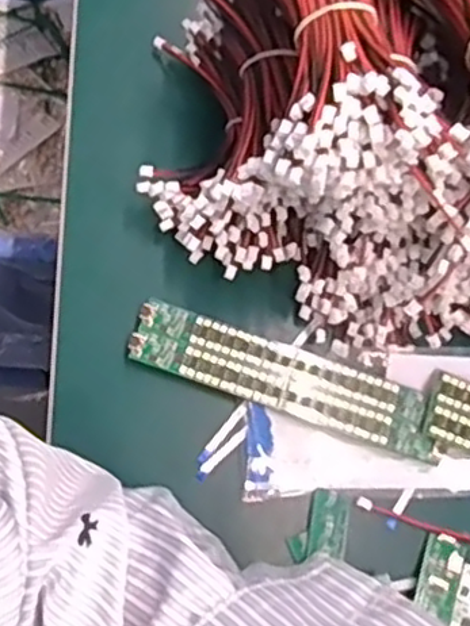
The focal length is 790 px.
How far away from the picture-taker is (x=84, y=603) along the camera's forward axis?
292 millimetres

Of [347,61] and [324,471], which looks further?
[324,471]

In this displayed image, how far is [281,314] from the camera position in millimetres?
443

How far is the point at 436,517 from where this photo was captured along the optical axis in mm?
427

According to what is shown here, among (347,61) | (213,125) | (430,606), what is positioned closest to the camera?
(347,61)

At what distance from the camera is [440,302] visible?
43.0 centimetres

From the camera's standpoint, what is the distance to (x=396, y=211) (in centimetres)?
38.1

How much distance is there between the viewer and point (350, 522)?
41.6cm

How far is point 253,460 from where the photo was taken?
42.1cm

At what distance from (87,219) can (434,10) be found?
21.2cm

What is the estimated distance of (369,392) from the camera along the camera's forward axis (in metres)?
0.431

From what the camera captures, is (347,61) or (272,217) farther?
(272,217)

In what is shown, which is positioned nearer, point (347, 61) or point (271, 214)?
point (347, 61)

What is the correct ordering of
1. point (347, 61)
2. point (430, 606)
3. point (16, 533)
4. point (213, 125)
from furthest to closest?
point (213, 125) > point (430, 606) > point (347, 61) > point (16, 533)

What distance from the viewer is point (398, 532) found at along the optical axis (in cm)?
42.1

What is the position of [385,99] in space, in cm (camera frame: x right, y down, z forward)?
(6.2, -8.9, 32.6)

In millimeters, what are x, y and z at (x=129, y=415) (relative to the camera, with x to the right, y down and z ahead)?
(-57, 54, 422)

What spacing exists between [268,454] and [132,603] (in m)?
0.143

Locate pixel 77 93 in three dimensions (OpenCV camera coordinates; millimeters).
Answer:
(-95, -134, 462)

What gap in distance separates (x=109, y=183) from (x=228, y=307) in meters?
0.100

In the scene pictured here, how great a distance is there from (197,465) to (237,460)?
0.84 inches

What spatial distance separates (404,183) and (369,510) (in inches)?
6.60

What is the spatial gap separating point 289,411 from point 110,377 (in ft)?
0.314
